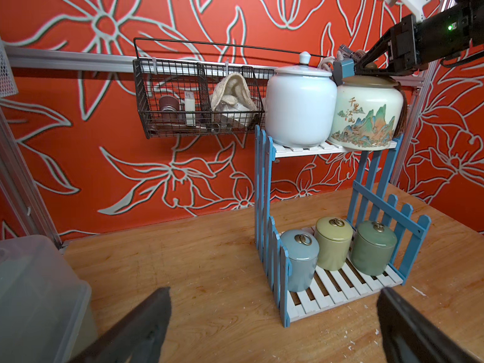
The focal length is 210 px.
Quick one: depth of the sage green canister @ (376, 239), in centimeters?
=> I'd say 43.2 cm.
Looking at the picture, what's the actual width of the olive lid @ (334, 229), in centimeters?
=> Roughly 4.9 cm.
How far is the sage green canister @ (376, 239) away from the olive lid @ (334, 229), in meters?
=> Somewhere around 0.085 m.
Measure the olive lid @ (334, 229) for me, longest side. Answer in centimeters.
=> Somewhere around 7.7 cm.
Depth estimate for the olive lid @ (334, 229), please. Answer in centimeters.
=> I'd estimate 44.3 cm.
